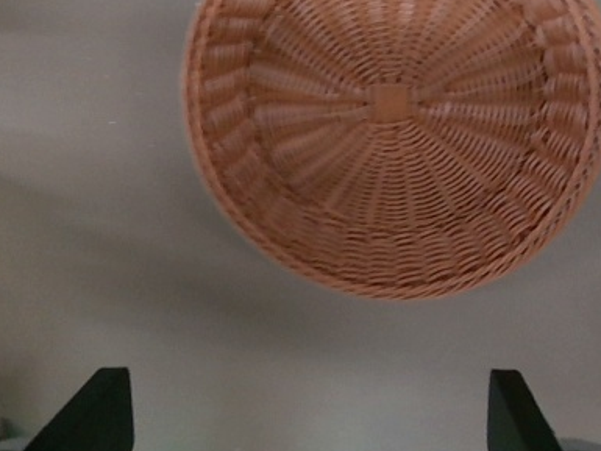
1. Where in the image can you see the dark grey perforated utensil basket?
No dark grey perforated utensil basket in this image.
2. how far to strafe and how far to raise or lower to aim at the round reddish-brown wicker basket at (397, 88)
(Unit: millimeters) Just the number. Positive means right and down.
41, -74
